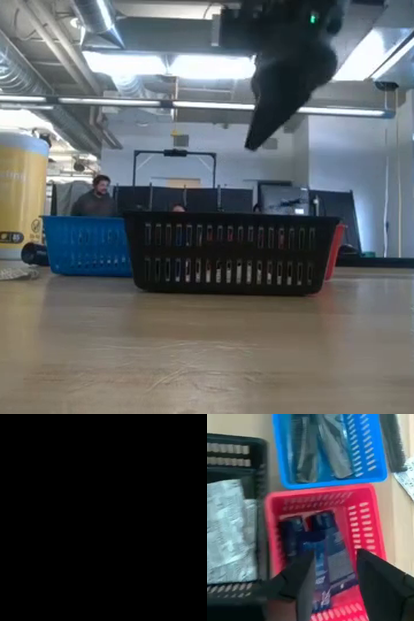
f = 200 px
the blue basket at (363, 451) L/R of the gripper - Right
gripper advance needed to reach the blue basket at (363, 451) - 15.9 centimetres
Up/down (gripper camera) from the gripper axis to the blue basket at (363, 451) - Up
